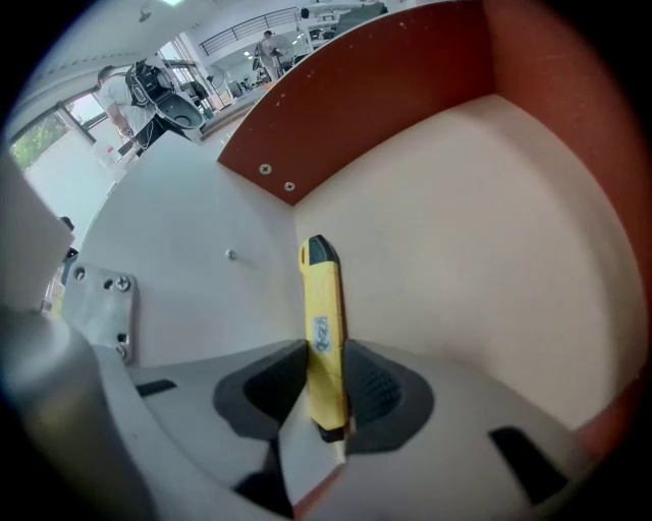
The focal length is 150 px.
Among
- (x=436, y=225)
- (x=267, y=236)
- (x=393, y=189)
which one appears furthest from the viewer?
(x=267, y=236)

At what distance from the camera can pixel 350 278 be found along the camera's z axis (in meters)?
0.116

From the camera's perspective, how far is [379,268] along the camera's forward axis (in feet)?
0.349

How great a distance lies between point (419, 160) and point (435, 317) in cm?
12.1

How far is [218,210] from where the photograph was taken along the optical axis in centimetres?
10.6

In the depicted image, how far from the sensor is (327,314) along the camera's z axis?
106mm

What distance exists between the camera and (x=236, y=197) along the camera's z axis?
123mm

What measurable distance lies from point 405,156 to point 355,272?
0.364ft

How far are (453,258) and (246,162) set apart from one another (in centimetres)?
18.6

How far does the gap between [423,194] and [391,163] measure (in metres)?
0.046

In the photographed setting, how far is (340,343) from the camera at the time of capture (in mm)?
101

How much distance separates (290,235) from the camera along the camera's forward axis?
0.163 m

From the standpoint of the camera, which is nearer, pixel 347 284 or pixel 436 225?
pixel 436 225

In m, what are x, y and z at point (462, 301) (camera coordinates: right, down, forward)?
(0.077, 0.022, 0.071)

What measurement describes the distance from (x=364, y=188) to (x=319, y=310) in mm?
110

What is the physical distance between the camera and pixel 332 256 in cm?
12.1

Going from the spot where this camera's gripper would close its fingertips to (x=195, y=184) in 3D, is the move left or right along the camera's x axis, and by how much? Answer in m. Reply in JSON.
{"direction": "left", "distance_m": 0.099}

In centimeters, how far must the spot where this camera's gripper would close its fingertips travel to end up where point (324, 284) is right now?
3.9

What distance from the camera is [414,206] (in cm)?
10.0

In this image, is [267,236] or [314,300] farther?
[267,236]

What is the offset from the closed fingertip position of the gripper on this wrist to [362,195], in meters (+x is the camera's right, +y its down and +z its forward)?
(0.037, -0.113, 0.021)

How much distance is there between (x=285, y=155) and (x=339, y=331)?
160 mm

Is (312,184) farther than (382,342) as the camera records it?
Yes

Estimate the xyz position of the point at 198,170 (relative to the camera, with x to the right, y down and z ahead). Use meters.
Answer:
(-0.110, -0.080, 0.097)

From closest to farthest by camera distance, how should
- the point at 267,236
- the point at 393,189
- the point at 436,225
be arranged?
the point at 436,225, the point at 393,189, the point at 267,236

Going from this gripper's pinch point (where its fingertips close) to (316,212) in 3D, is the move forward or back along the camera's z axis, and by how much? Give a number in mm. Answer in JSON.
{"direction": "forward", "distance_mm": 50}

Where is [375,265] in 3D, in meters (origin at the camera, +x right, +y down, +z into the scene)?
(0.034, 0.001, 0.109)
